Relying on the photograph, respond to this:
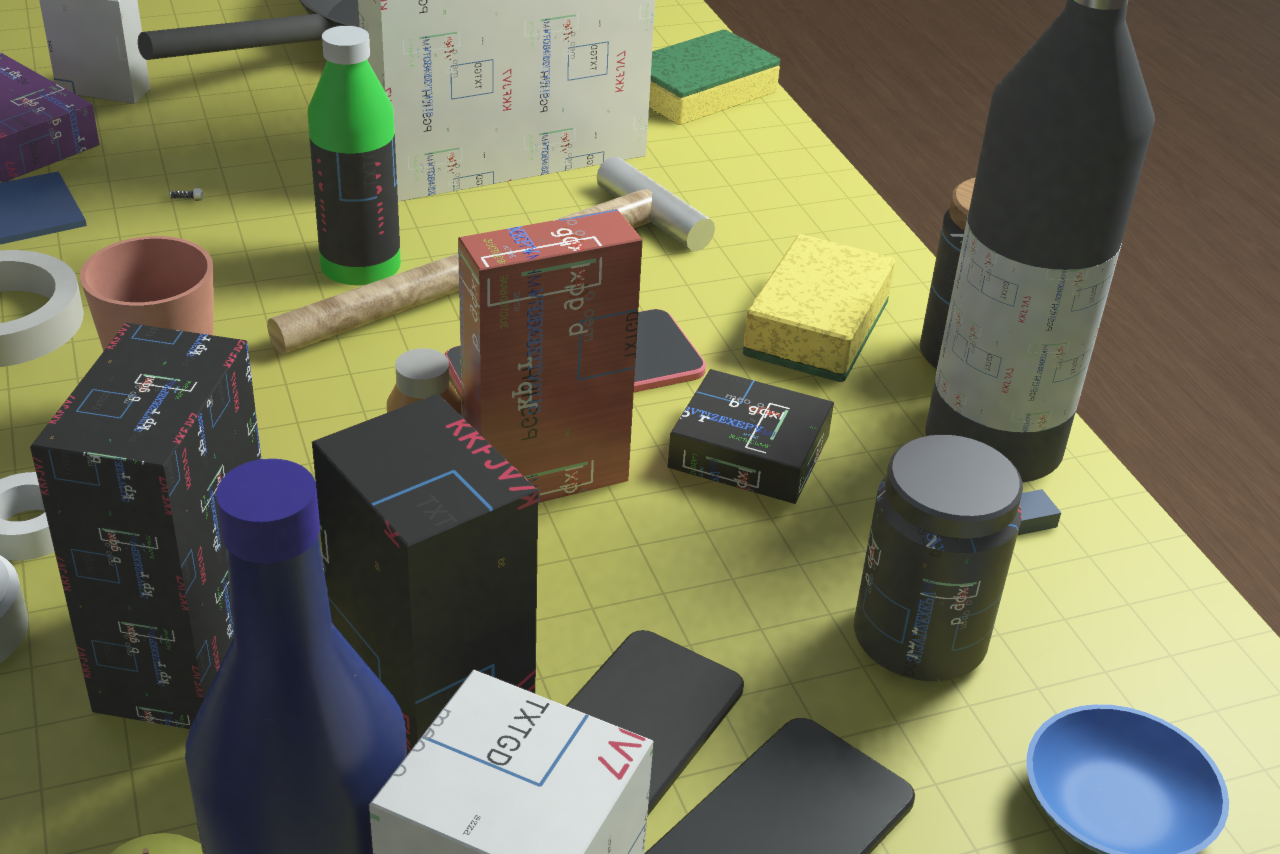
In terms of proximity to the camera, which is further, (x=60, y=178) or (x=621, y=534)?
(x=60, y=178)

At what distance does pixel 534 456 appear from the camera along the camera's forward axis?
93.2 cm

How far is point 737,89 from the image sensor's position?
4.471 feet

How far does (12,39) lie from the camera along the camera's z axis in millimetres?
1406

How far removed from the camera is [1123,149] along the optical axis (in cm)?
85.7

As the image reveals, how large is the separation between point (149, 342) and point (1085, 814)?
0.507 m

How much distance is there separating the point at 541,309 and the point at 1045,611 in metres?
0.328

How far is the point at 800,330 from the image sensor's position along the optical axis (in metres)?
1.055

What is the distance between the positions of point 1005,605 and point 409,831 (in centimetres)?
46.8

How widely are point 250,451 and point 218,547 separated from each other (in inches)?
2.09

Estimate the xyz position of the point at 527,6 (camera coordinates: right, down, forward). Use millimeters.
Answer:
(-82, -305, 1172)

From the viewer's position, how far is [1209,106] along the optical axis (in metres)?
2.891

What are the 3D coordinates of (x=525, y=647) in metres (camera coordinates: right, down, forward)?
(-0.055, 0.106, 0.780)

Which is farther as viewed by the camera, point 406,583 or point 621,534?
point 621,534

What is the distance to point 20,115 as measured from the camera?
4.014 ft

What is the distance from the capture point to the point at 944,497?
2.612 feet

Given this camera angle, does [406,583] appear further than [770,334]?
No
